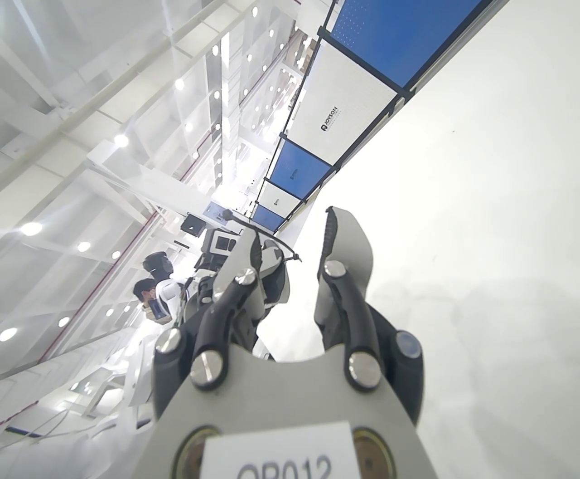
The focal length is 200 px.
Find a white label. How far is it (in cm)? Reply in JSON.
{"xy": [321, 451], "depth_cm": 4.5}
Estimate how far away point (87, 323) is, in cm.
377.4
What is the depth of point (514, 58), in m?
0.222
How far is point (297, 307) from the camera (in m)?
0.436
